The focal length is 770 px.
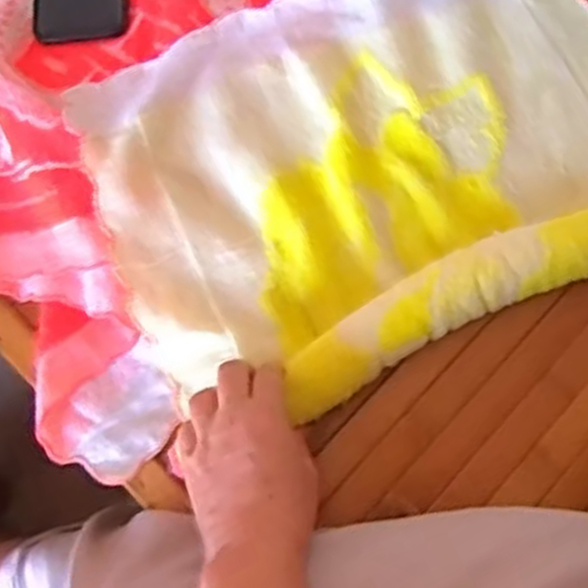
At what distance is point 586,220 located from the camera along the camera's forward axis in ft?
1.660

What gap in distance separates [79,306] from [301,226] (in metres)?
0.169

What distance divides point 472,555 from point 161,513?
224 millimetres

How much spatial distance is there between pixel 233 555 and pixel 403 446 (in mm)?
156

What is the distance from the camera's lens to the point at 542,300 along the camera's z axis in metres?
0.539

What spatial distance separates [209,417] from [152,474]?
0.085 metres

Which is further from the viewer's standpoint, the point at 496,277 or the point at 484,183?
the point at 484,183

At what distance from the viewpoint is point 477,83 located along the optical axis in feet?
1.906

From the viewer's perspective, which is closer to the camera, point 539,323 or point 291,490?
point 291,490

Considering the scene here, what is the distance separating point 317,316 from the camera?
55.6cm

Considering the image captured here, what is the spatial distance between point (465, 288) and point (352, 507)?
0.162m

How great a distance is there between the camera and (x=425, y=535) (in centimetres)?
43.2

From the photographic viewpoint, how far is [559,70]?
22.94 inches

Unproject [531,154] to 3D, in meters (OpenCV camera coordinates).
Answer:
(0.180, -0.106, 0.564)

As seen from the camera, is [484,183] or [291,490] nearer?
[291,490]

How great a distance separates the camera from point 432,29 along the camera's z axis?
1.931 ft

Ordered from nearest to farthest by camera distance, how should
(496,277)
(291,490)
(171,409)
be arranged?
(291,490)
(496,277)
(171,409)

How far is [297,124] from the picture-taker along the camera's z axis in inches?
23.06

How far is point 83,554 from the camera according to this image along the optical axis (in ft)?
1.784

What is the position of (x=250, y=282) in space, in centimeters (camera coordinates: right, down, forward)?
(-3.1, -0.9, 56.6)

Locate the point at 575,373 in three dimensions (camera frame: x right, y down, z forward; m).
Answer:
(0.198, 0.056, 0.532)

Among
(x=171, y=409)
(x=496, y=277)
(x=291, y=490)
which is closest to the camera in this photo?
(x=291, y=490)

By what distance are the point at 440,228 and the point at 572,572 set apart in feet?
0.827
